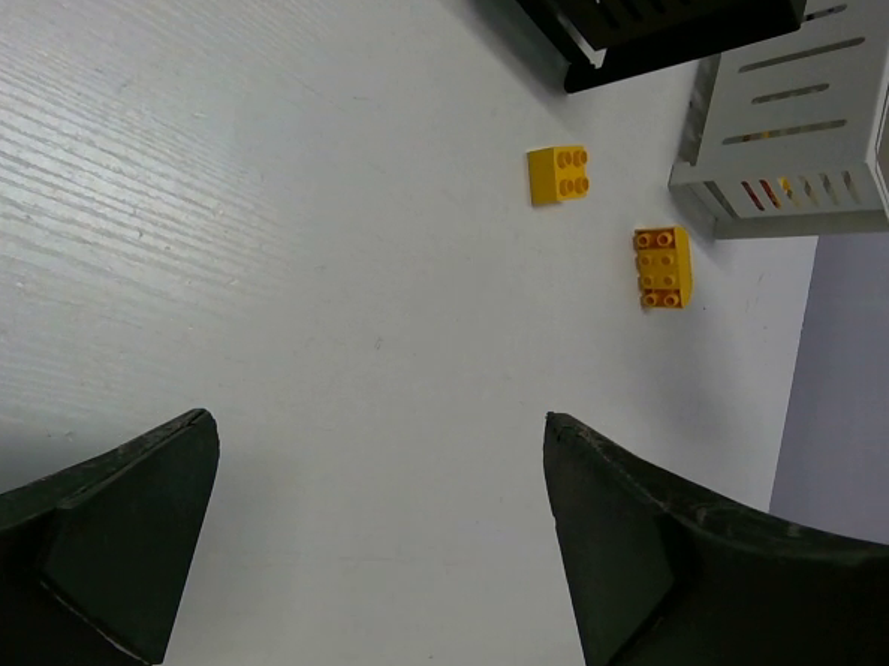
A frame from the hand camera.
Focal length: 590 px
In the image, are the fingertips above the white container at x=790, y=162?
no
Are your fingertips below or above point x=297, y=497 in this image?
above
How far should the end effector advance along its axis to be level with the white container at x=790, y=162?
29 centimeters
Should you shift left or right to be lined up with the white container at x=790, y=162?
right
